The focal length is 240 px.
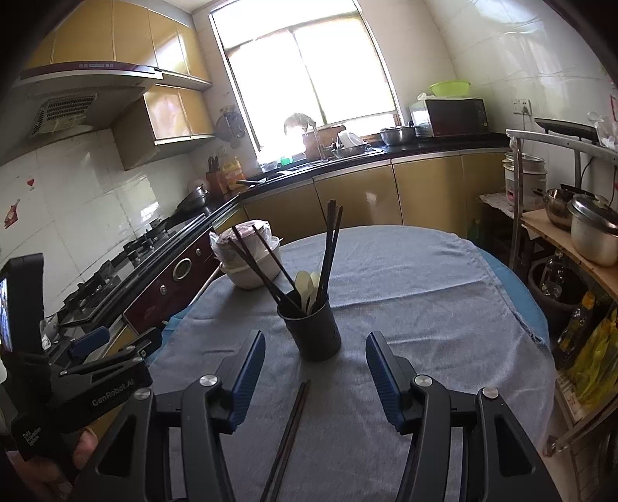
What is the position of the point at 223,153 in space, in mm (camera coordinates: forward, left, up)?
(1627, 712, 946)

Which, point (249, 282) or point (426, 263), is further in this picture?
point (249, 282)

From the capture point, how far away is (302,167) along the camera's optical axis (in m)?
1.535

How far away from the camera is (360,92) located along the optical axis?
54.19 inches

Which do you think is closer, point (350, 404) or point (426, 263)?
point (350, 404)

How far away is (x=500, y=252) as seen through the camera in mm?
1067

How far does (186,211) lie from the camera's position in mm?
1418

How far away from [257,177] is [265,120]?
0.489 meters

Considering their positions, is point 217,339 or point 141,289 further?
point 141,289

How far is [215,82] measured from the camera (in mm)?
1304

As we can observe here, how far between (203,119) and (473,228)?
199.4cm

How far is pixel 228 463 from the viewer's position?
0.242m

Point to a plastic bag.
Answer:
(266, 234)

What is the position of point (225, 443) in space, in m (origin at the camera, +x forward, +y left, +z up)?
(0.273, 0.132, -0.258)

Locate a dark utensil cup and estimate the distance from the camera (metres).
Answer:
[315, 326], 0.333 metres

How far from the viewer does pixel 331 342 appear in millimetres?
361

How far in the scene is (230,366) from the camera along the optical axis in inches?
3.46

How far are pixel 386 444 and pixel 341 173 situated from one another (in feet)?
3.865

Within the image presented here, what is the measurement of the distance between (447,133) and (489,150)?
278mm
